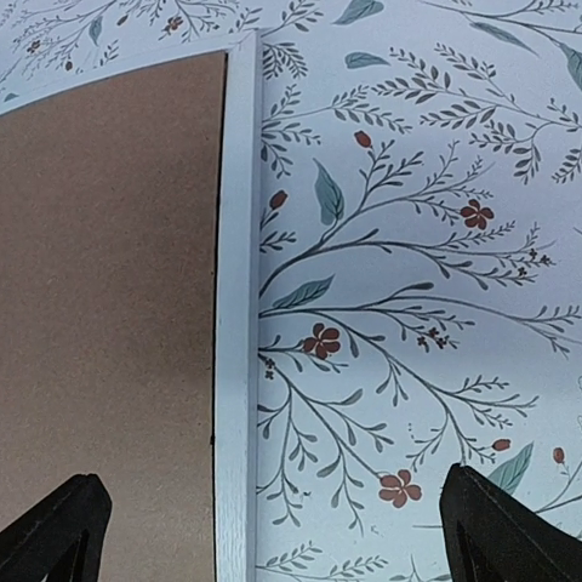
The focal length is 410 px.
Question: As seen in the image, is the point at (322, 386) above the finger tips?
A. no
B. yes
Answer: B. yes

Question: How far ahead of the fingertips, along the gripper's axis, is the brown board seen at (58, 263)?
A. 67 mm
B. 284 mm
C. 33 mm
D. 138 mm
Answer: D. 138 mm

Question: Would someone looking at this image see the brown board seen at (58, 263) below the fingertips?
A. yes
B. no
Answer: B. no

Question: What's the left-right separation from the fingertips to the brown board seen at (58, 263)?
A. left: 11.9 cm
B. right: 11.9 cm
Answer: A. left: 11.9 cm

